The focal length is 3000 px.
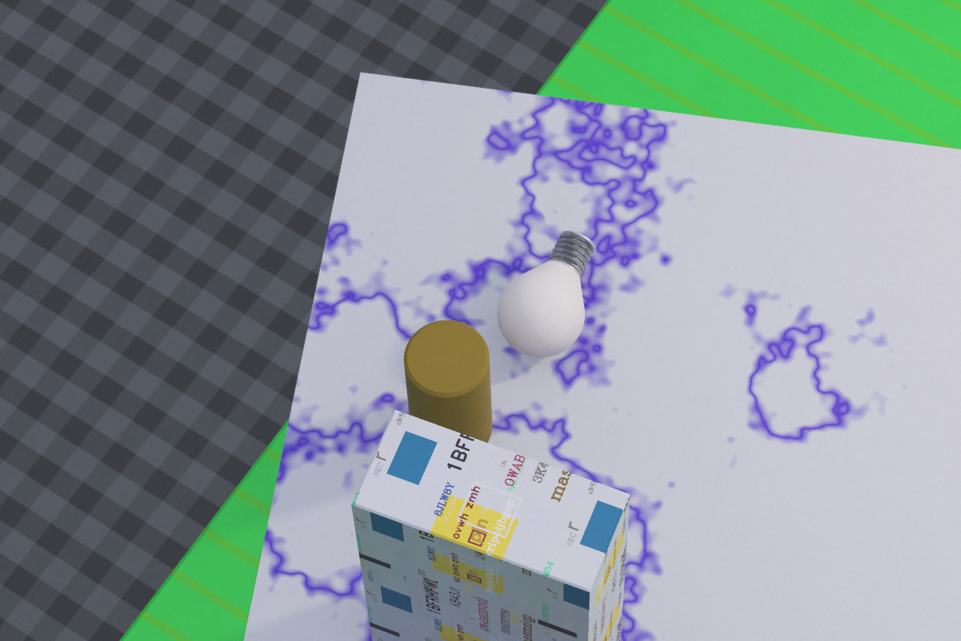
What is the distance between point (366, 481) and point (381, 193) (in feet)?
0.878

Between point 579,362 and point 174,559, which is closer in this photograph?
point 579,362

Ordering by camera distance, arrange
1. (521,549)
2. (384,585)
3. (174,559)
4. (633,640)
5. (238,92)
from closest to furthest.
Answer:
(521,549)
(384,585)
(633,640)
(174,559)
(238,92)

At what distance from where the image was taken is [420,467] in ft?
3.611

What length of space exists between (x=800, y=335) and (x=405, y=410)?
17.5 centimetres

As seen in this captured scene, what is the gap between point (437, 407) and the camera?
4.033 ft

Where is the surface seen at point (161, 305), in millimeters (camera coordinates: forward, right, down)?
(2271, -242, -12)

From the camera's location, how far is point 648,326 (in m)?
1.308

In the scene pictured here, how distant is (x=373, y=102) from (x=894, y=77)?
0.237 meters

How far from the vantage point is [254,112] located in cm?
234.3

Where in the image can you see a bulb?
[547,300]

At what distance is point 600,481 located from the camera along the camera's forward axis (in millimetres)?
1277

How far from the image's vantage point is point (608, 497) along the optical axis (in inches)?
43.07

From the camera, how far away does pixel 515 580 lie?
1098 millimetres

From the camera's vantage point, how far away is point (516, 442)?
1285 mm

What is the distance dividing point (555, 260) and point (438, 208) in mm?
71

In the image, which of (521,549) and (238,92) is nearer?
(521,549)

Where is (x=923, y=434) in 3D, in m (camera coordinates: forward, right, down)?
(1.283, 0.190, 0.049)
